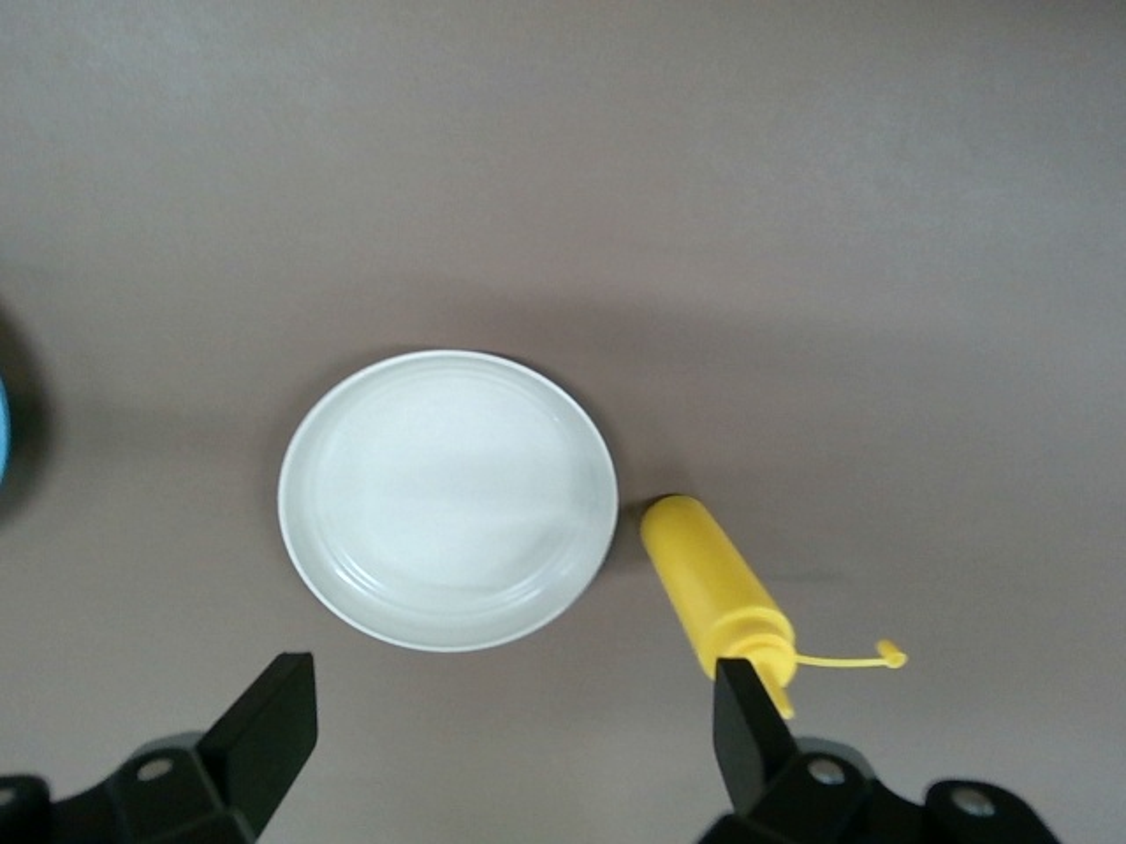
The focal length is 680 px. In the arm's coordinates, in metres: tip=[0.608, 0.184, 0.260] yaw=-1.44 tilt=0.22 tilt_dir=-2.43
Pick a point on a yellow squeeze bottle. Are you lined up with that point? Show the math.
Yellow squeeze bottle: pixel (713, 600)
Going straight down, the gripper lands at: (490, 399)
Gap right in the picture ≈ 0.105 m
Gap up in the picture ≈ -0.082 m
Picture right, in the arm's axes = (cos(yaw), sin(yaw)) = (cos(-1.44), sin(-1.44)) = (0.130, -0.991)
Picture up, in the arm's axes = (-sin(yaw), cos(yaw)) = (0.991, 0.130)
Move = gap right × picture right + gap up × picture up = 0.105 × (0.130, -0.991) + (-0.082) × (0.991, 0.130) = (-0.068, -0.115) m
New position = tip + move = (0.608, 0.184) + (-0.068, -0.115) = (0.540, 0.069) m
Length of the move = √((-0.068)² + (-0.115)²) = 0.134 m
Lined up (within 0.02 m)? 0.134 ≥ 0.02, so no
